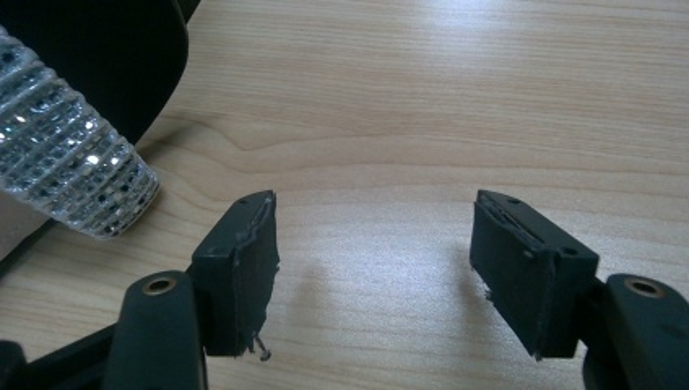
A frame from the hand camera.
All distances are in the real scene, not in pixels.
**Distance of the spot at <283, 226> relative to the spot at <111, 181>?**
59 mm

**which is nearer, the spot at <275, 39> or the spot at <283, 226>**
the spot at <283, 226>

**How far away from the viewer does the spot at <558, 307> sit?**
68 mm

